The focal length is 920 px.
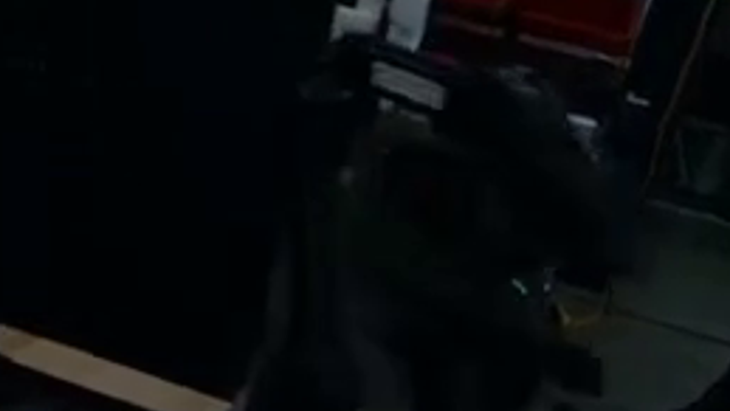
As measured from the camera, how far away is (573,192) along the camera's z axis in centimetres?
60.9

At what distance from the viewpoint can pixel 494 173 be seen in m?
0.64

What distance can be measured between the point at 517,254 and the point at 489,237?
0.072ft

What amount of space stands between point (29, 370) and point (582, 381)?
62.2 centimetres

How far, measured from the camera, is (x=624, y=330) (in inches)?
178.01

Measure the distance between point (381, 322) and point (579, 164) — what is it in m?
0.17

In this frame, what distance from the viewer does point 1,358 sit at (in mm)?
964

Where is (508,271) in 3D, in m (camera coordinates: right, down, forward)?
(0.093, 0.045, 0.620)

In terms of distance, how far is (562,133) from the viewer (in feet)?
2.13

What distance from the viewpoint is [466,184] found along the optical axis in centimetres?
65.4

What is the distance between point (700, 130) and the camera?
18.869 ft

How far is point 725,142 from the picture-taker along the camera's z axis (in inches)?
227.31

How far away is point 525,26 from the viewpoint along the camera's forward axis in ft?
14.12

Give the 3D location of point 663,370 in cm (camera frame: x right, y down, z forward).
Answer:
(128.0, 72.5, 412.0)

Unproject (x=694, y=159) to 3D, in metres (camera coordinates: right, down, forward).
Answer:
(1.930, -0.258, 5.782)

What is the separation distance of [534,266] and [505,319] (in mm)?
45
